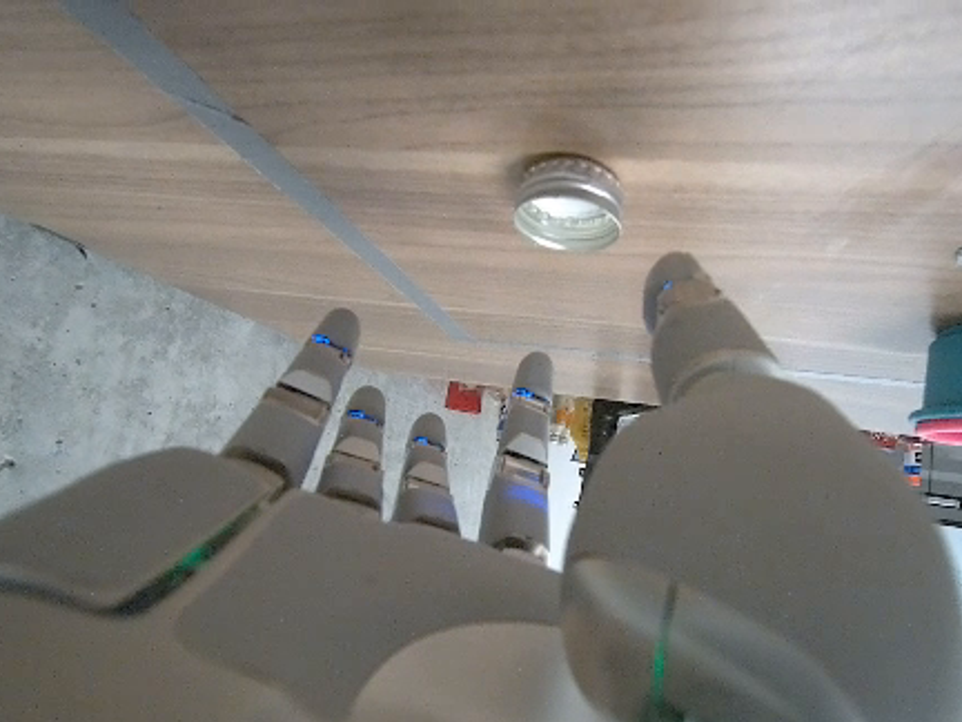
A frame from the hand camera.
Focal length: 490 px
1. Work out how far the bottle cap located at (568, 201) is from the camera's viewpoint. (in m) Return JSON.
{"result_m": 0.164}
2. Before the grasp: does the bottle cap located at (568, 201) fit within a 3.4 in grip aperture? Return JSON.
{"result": true}
